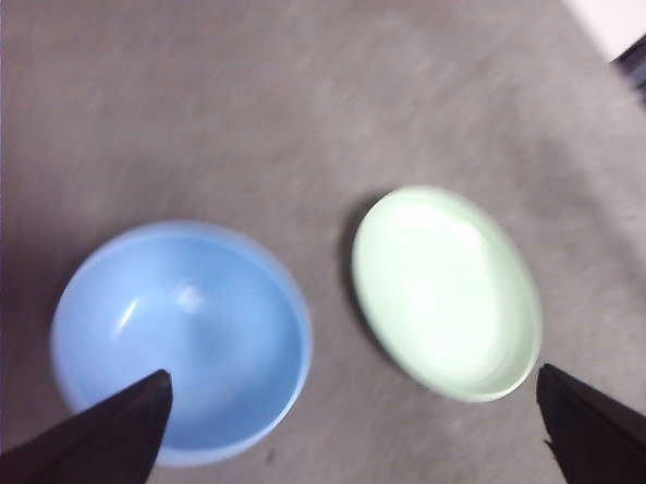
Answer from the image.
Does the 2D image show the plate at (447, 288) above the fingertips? Yes.
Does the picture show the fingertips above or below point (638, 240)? In the picture, the fingertips are below point (638, 240).
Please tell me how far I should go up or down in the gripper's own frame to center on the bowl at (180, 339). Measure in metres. It's 0.093 m down.
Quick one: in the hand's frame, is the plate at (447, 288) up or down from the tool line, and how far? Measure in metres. The gripper should go 0.112 m down.
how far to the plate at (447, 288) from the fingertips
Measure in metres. About 0.345 m straight-line.
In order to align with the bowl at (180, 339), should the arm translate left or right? I'd say left.
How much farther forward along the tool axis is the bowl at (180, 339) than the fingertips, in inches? Roughly 7.3 in.
